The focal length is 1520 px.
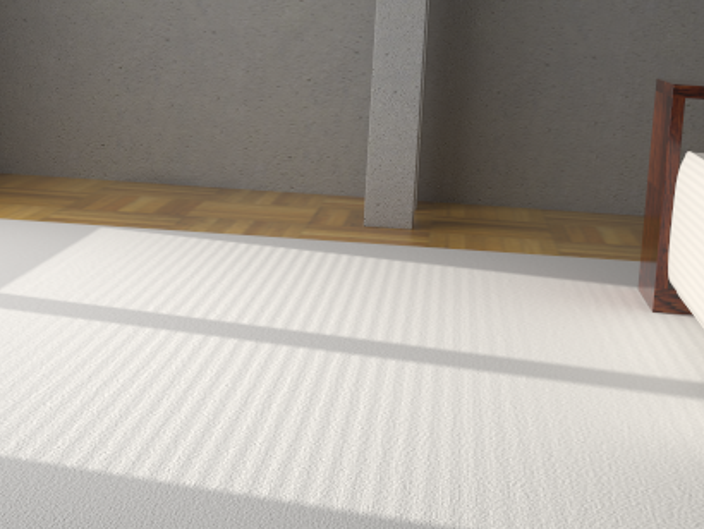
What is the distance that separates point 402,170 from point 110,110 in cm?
170

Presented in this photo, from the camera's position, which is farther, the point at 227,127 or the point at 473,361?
the point at 227,127

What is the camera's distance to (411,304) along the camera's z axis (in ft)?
15.2

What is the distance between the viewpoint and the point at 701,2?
22.6 ft

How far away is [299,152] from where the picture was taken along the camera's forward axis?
7140mm

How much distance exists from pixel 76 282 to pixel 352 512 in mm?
2184

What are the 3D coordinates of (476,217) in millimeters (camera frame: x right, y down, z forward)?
(552, -209, 6693)

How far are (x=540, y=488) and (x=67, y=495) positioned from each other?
2.91ft

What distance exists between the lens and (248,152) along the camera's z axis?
7159 millimetres

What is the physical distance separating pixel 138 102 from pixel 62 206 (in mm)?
1041

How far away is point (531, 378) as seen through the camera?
379 cm

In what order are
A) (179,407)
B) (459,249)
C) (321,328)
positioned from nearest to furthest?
1. (179,407)
2. (321,328)
3. (459,249)

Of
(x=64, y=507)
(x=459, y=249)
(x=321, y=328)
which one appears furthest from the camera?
(x=459, y=249)

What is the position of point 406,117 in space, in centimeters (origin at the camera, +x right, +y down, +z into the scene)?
(22, -59, 613)

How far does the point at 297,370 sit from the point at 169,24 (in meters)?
3.68

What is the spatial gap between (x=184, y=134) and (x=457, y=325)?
3.09 m

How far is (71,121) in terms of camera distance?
7194 mm

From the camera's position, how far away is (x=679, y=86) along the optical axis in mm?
4615

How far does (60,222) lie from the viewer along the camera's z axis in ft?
19.3

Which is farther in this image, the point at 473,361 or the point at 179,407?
the point at 473,361

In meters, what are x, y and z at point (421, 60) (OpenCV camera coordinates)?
(0.28, -0.82, 6.09)

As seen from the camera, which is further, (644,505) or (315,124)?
(315,124)

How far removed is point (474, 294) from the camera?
16.0 feet
